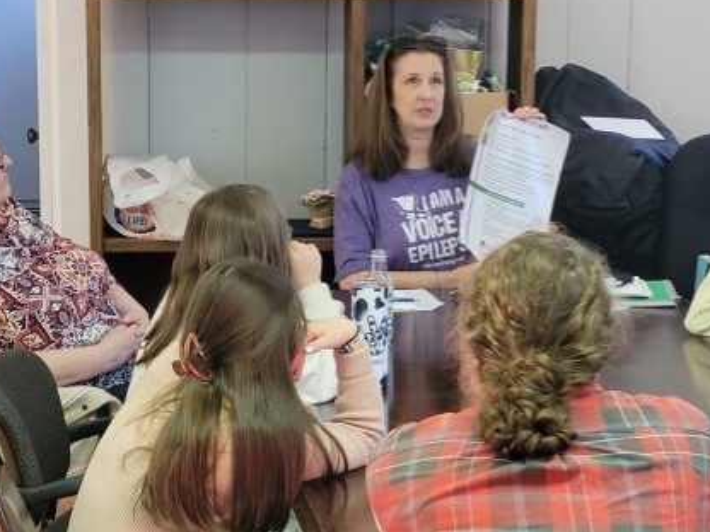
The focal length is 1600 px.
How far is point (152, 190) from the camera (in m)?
4.633
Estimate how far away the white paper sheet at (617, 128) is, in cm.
479.7
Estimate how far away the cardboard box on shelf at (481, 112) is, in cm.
459.4
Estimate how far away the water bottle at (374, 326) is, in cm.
278.7
